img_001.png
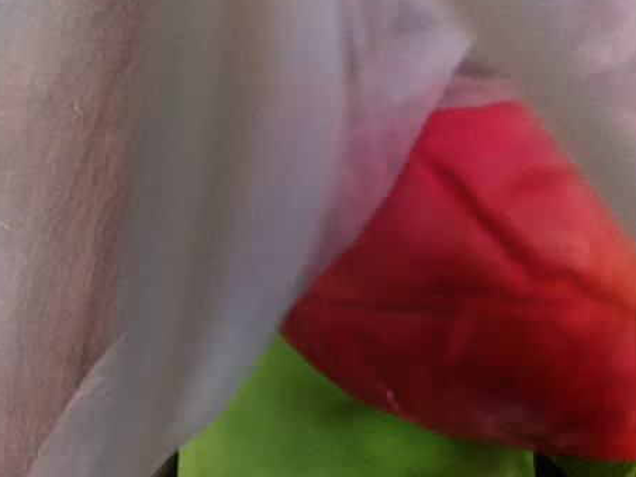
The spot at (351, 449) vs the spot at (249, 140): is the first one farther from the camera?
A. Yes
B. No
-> B.
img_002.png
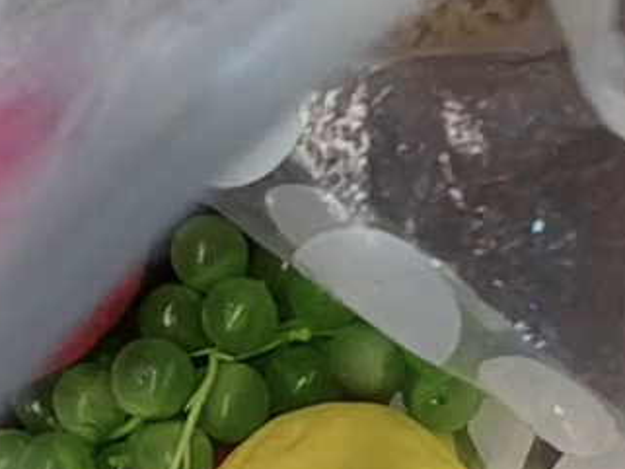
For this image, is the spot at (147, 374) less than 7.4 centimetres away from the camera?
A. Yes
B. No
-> B.
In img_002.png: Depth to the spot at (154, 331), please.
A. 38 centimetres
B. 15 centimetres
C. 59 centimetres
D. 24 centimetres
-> B.
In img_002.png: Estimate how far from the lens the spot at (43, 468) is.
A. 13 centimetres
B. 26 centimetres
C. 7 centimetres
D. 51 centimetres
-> A.
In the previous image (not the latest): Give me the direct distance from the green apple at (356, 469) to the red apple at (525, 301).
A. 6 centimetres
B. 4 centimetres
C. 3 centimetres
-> B.
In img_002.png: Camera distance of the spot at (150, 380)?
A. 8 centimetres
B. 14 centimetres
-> B.
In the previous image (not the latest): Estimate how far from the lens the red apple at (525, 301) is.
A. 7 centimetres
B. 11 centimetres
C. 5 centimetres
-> A.
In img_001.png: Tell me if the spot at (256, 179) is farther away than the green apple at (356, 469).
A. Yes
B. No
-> A.
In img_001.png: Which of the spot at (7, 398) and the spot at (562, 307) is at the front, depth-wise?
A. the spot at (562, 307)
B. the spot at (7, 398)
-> A.
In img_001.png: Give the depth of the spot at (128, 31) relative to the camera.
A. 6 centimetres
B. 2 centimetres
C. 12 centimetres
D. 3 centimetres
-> C.
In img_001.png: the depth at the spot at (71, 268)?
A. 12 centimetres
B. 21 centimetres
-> A.
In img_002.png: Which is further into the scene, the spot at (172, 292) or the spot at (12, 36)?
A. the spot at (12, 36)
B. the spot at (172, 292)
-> A.
